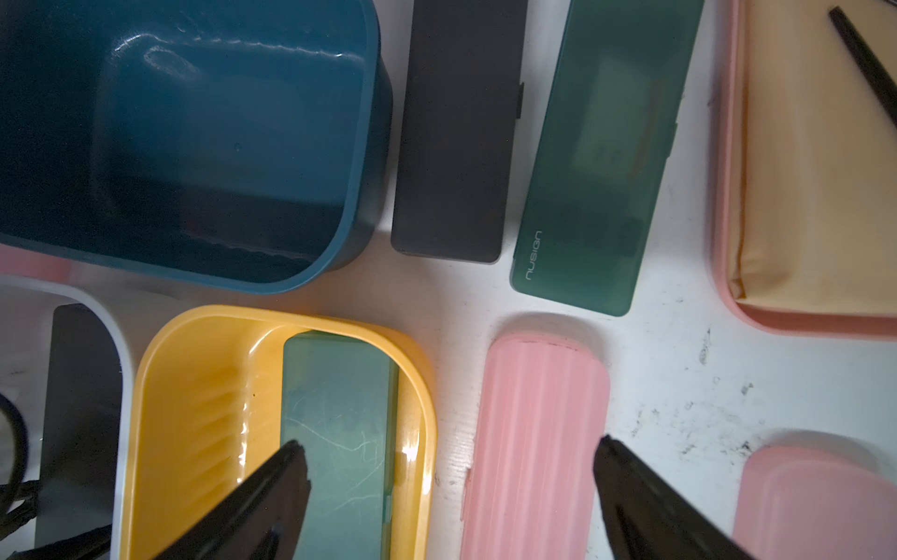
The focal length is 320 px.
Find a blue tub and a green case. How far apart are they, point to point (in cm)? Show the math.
Blue tub: pixel (194, 121), depth ≈ 22.6 cm
Green case: pixel (608, 131), depth ≈ 17.9 cm
Gap in the image plane ≈ 27.6 cm
Depth gap = 22.6 - 17.9 = 4.7 cm
Total distance = √(gap in the image plane² + depth gap²) = √(27.6² + 4.7²) = 28.0 cm
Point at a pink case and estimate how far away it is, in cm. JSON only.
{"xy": [530, 491], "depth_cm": 19.8}
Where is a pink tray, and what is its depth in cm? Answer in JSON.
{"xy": [773, 321], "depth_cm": 18.2}
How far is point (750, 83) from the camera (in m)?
0.178
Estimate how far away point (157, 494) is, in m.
0.173
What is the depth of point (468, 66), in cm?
18.4
